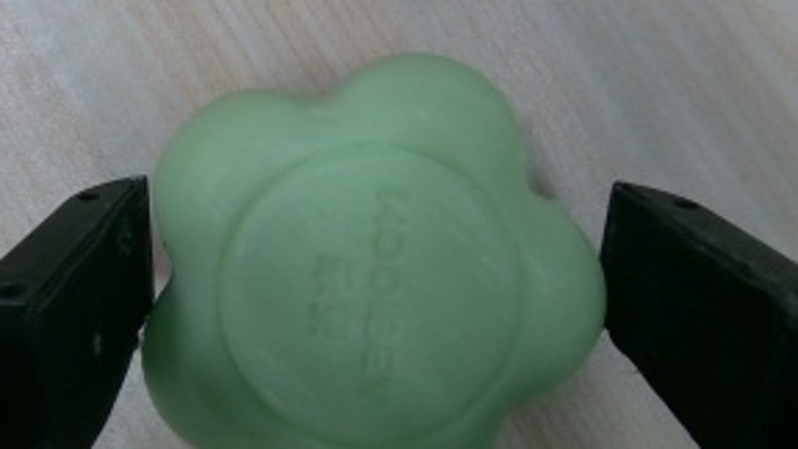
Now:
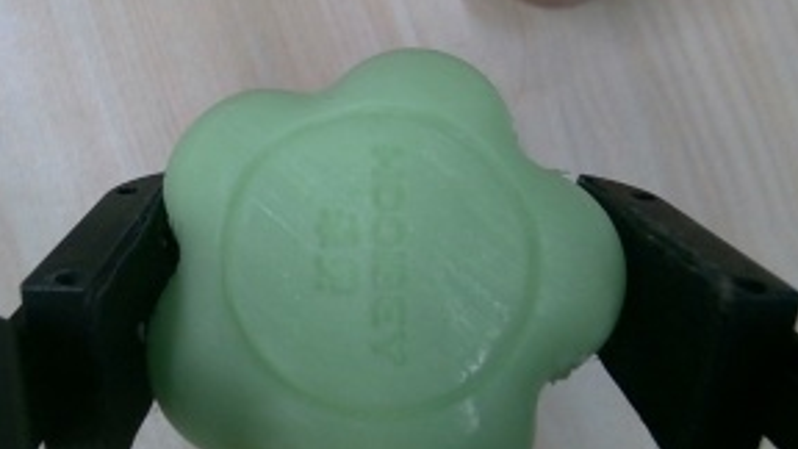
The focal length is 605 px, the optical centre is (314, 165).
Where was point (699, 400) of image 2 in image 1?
on the gripper
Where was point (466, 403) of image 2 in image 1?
moved
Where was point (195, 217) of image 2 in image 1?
moved
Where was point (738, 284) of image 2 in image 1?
on the gripper
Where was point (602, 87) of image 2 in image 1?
out of view
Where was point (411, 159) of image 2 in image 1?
moved
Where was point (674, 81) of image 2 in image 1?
out of view
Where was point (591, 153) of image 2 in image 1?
out of view
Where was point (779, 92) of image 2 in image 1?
out of view
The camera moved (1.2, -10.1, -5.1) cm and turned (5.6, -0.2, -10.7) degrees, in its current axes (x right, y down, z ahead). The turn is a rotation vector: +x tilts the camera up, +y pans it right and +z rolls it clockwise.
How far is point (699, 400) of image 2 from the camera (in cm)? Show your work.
In image 1: it moves with the camera, so can't triangulate
Depth ≈ 6.8 cm
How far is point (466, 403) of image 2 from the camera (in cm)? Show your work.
In image 1: it moved, so can't triangulate
Depth ≈ 6.6 cm
